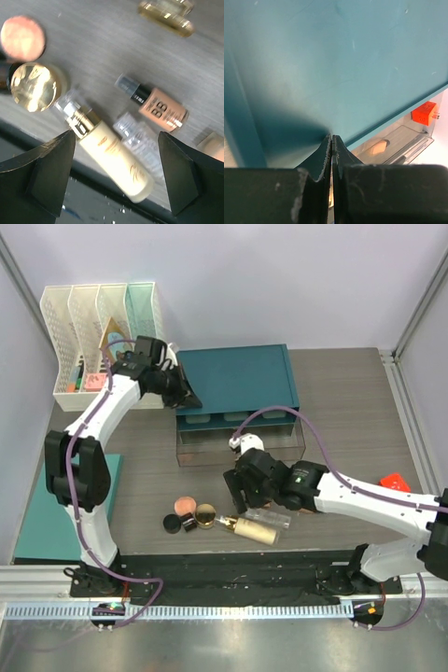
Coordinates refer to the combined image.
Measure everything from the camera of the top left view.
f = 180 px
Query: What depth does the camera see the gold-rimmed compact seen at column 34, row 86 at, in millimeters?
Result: 210 mm.
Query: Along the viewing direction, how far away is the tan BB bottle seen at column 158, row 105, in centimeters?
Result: The depth is 21.2 cm.
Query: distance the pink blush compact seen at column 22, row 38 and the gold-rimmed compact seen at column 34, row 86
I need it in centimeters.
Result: Just about 7.4 cm.
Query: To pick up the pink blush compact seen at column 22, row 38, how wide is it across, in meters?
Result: I'd estimate 0.059 m.
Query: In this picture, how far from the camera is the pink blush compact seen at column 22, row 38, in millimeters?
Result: Depth: 232 mm.
